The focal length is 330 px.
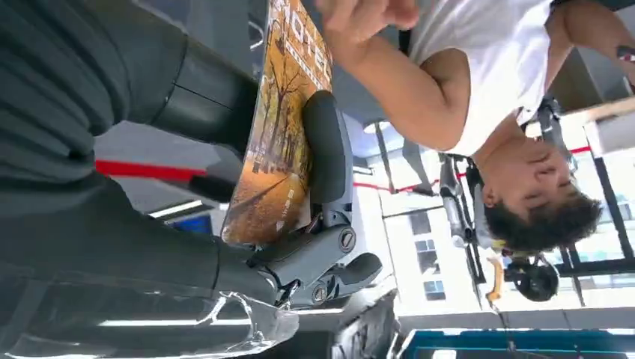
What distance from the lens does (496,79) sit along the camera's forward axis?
2.187ft

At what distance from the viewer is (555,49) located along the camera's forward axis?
85.6cm

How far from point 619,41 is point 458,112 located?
1.563 feet

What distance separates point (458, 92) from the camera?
0.655 m

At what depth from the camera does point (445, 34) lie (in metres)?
0.665

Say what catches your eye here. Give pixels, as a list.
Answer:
- card [281, 127]

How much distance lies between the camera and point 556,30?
848 millimetres

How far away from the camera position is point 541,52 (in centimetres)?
74.1

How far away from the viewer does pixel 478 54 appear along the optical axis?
644 millimetres

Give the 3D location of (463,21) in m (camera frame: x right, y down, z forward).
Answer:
(0.294, -0.324, 0.648)

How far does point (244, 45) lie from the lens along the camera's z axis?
1210 millimetres

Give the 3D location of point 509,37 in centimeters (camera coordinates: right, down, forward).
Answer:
(38.1, -28.9, 63.9)
